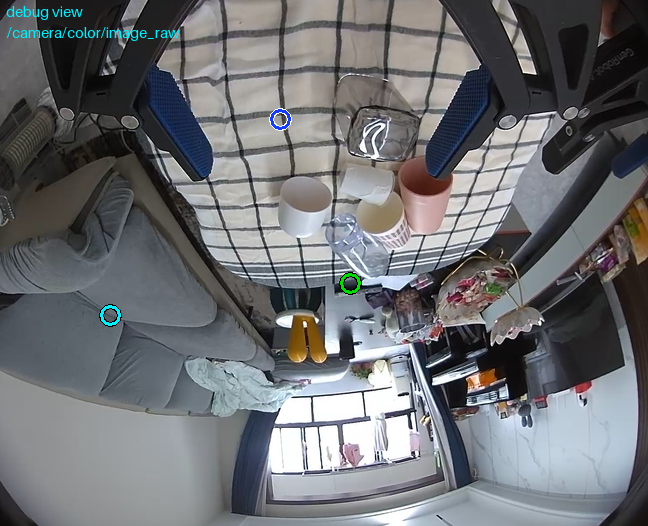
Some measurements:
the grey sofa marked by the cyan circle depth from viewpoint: 38.1 inches
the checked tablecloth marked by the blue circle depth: 10.5 inches
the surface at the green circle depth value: 32.2 inches
